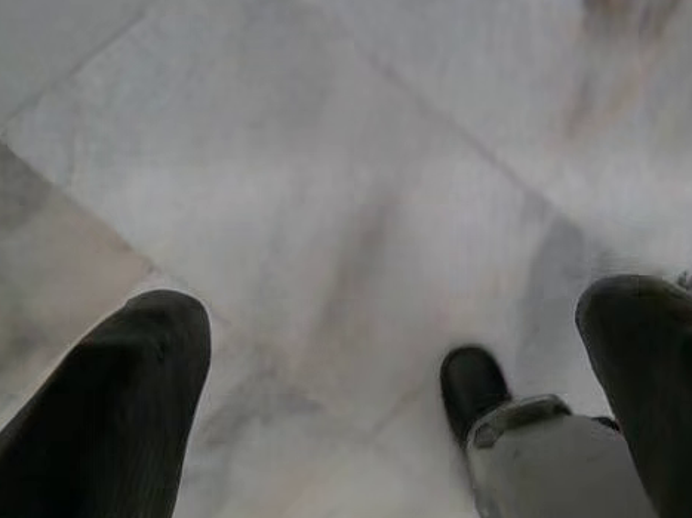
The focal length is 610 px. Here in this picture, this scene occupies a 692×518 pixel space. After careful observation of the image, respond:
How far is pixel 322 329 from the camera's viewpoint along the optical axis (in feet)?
2.088

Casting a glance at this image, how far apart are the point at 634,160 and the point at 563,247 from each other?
0.374 feet

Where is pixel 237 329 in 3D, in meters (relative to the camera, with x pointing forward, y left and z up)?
(0.644, 0.116, -0.076)

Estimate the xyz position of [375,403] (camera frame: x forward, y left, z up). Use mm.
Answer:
(635, -32, -155)

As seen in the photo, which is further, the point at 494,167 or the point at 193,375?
the point at 494,167

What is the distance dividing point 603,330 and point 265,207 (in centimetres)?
55.9

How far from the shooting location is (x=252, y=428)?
2.122 ft

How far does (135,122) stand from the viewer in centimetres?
64.6

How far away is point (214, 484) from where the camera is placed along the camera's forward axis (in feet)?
2.144

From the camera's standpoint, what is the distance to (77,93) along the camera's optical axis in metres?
0.650

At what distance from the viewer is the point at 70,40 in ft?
2.127

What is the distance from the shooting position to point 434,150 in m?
0.620

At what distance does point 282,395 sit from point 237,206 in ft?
0.683

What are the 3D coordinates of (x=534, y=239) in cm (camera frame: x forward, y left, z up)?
(61.6, -19.4, 2.0)

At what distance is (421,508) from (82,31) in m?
0.626

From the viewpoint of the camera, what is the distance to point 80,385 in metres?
0.067

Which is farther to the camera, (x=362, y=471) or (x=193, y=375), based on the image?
(x=362, y=471)

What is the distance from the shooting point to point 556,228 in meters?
0.615

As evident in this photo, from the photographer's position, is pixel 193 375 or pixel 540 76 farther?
pixel 540 76

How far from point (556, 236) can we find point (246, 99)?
35.2 cm

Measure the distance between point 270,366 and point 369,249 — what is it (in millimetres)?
165
